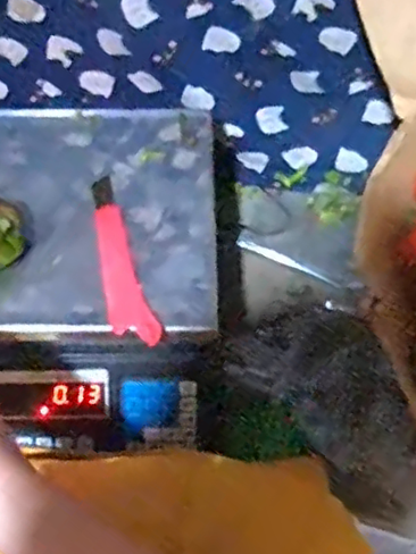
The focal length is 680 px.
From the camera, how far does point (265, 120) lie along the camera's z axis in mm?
718

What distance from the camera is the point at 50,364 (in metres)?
0.517

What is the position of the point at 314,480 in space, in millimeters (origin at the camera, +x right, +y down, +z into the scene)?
(81, 157, 516)

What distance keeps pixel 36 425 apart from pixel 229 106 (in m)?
0.368

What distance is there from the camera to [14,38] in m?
0.644

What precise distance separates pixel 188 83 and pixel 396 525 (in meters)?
0.449

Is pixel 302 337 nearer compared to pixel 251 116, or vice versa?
pixel 302 337

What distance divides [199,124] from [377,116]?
0.685ft

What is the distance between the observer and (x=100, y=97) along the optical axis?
692mm

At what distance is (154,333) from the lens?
50.2 cm

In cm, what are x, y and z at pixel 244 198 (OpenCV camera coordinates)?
(3.9, -8.4, 74.1)

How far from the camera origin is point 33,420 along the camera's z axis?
0.534 m

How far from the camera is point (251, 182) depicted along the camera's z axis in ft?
2.521

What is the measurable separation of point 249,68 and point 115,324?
1.025ft

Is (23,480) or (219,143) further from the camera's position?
(219,143)

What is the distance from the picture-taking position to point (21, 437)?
1.743 feet

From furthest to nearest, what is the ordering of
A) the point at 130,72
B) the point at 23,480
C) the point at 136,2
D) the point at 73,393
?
the point at 130,72 → the point at 136,2 → the point at 73,393 → the point at 23,480

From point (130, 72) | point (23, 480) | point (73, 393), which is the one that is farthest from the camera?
point (130, 72)

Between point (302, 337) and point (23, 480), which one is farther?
point (302, 337)

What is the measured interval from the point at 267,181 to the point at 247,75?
12.4cm

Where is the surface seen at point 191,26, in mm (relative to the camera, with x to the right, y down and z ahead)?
(-16, -227, 637)

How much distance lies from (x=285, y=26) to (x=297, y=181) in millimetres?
168

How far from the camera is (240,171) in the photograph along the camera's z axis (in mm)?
767
